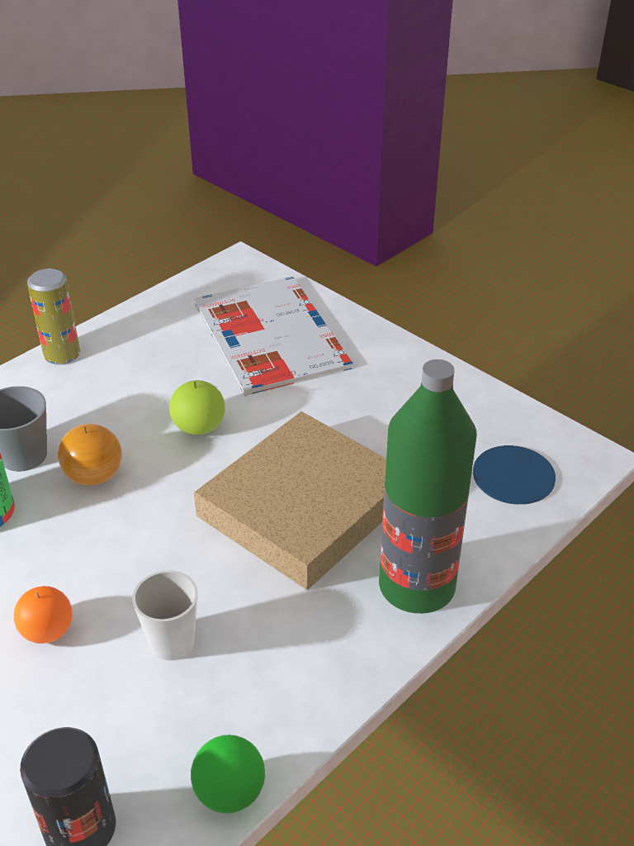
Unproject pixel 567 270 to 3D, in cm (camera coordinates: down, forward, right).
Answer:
(-42.5, 285.7, 69.9)

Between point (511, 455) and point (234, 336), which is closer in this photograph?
point (511, 455)

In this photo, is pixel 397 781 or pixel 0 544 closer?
pixel 0 544

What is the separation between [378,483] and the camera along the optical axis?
1.232 m

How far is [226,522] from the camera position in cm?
120.6

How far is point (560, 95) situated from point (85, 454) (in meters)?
3.011

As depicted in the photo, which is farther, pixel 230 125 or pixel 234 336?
pixel 230 125

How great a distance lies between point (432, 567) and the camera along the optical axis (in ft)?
3.569

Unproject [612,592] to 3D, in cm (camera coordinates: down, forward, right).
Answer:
(33.1, 199.6, 57.7)

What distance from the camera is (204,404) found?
1.318 metres

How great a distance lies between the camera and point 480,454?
1327mm

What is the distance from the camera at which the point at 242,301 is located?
157.6 centimetres

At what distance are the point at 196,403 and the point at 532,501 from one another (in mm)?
442

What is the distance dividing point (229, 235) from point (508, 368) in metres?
0.961

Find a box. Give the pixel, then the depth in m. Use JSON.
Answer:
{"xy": [298, 498], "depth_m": 1.214}

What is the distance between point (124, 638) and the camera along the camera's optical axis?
3.653 ft

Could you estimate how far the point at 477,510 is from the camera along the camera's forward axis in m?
1.258

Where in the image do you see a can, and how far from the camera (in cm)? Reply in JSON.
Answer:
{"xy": [54, 316], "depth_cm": 141.5}

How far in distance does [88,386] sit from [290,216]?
1.703 metres
